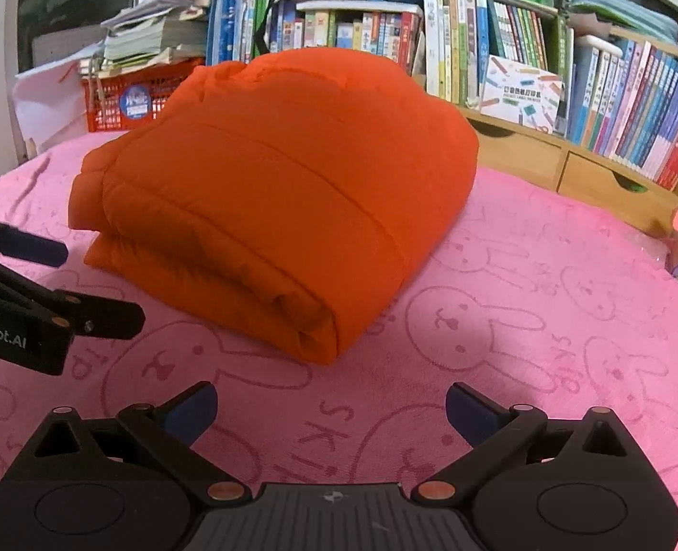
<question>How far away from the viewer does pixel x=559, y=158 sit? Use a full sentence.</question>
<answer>The camera sees pixel x=559, y=158 at a depth of 0.441 m.</answer>
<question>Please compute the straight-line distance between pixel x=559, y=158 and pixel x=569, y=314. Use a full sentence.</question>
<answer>Pixel x=559, y=158 and pixel x=569, y=314 sit about 0.325 m from each other.</answer>
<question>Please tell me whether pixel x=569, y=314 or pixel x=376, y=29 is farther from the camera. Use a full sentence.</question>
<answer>Comparing pixel x=376, y=29 and pixel x=569, y=314, the more distant object is pixel x=376, y=29.</answer>
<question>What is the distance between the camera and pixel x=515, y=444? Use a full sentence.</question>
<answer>Measured from the camera, pixel x=515, y=444 is 0.067 m away.</answer>
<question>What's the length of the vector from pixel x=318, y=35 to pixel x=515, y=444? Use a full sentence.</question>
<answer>The segment joining pixel x=318, y=35 and pixel x=515, y=444 has a length of 0.615 m.</answer>
